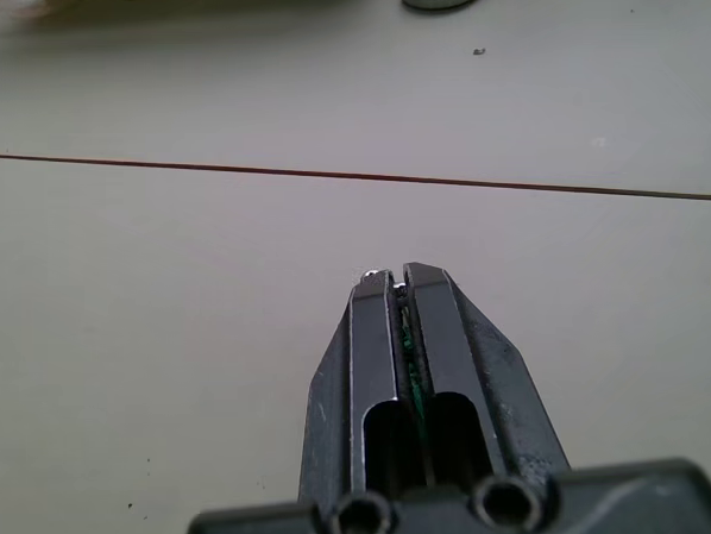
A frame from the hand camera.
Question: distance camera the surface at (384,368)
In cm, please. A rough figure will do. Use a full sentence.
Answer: From the viewpoint of this photo, the surface at (384,368) is 7 centimeters away.

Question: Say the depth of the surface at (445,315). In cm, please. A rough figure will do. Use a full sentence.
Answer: The range from the camera to the surface at (445,315) is 7 centimeters.

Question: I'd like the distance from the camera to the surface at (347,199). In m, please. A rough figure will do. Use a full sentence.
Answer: The camera sees the surface at (347,199) at a depth of 0.16 meters.

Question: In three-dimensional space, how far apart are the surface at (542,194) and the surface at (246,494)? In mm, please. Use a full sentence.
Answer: The straight-line distance between the surface at (542,194) and the surface at (246,494) is 125 millimeters.

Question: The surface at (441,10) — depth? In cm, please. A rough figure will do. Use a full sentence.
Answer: Along the camera's viewing axis, the surface at (441,10) is 23 centimeters out.

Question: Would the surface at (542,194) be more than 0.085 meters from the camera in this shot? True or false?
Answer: true

